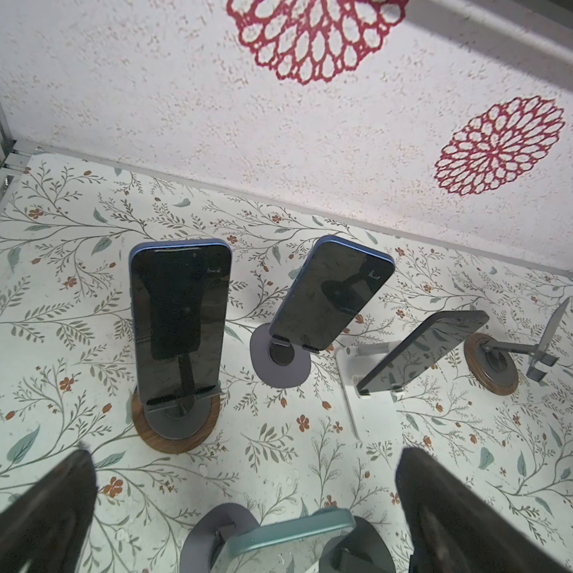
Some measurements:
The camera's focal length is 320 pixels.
If a spotlight crossed the photo starting at the right edge, would it light the dark phone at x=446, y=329 after or before lighting the centre?
Answer:
Before.
Is the dark phone inside a full-height crop that spans from the image's right edge to the gripper?
Answer:
Yes.
